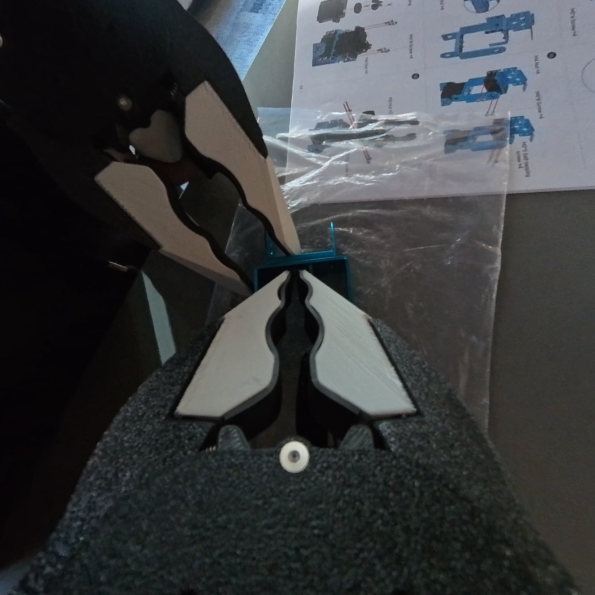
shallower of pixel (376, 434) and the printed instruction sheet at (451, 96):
pixel (376, 434)
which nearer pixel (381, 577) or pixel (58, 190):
pixel (381, 577)
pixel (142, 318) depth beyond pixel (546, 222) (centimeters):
3.9
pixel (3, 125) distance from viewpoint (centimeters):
13.9
